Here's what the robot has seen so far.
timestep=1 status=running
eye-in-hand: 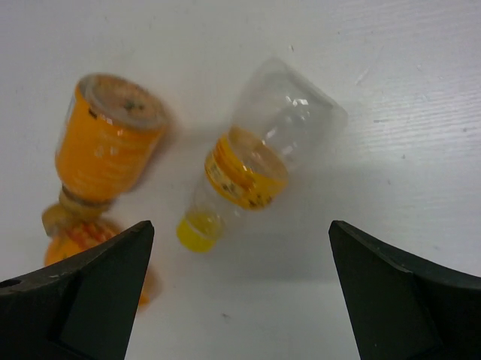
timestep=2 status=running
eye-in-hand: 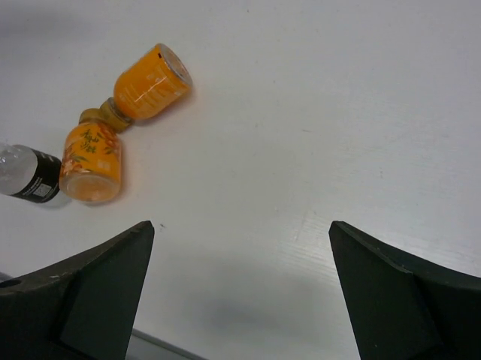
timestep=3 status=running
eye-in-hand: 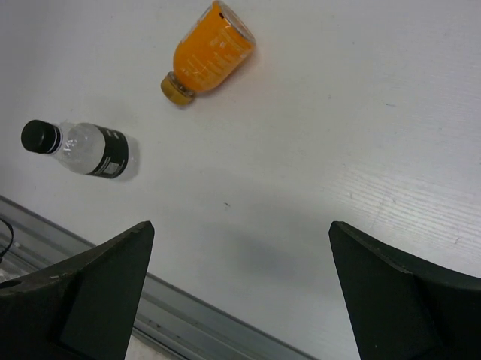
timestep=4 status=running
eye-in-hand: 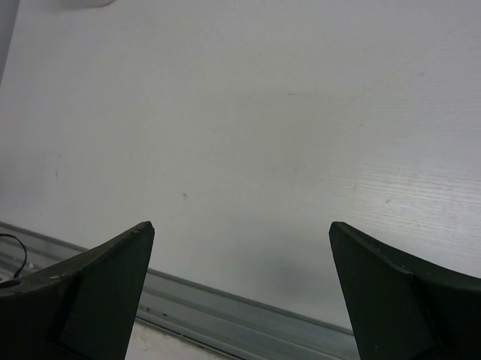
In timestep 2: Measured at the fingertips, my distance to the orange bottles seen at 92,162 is 24.5 centimetres.
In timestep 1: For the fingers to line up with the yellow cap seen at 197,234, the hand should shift 3.3 centimetres to the left.
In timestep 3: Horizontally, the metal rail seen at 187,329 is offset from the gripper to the left.
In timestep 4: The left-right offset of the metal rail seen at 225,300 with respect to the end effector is 2.1 centimetres to the left.
